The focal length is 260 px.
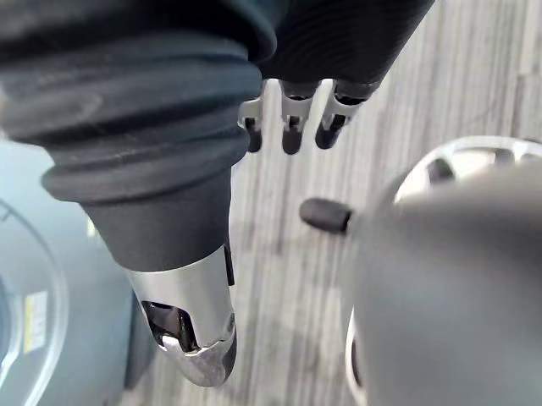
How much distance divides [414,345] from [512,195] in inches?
3.46

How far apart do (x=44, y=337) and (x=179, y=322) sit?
18.60 inches

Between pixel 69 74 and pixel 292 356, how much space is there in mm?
627

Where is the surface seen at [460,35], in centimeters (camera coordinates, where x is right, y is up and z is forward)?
(39.5, 35.9, 51.2)

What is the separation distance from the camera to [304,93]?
4.93 inches

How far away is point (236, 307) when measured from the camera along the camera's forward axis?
1.955 feet

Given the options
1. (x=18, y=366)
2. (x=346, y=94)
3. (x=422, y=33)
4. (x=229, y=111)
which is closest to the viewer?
(x=229, y=111)

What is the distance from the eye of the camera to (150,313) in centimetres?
7.5

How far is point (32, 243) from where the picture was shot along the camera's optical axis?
36.0 centimetres

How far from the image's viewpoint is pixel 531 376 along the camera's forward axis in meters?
0.092

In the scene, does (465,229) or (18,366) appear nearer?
(465,229)

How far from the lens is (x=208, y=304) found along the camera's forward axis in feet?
0.230

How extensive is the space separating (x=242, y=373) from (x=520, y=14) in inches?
37.60

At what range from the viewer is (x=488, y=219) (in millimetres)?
125

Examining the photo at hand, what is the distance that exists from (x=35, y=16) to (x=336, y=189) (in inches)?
21.70

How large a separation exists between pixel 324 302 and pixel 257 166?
33.8 cm

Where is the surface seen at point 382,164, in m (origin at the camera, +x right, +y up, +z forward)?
(0.242, 0.100, 0.532)

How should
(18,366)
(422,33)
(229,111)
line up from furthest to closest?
1. (422,33)
2. (18,366)
3. (229,111)

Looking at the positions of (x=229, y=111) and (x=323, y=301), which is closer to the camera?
(x=229, y=111)

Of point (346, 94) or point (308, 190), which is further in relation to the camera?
point (308, 190)

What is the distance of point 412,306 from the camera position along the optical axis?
0.435 feet

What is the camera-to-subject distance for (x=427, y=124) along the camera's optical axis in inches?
20.39

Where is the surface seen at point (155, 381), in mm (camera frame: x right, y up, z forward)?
(-276, -421, 631)
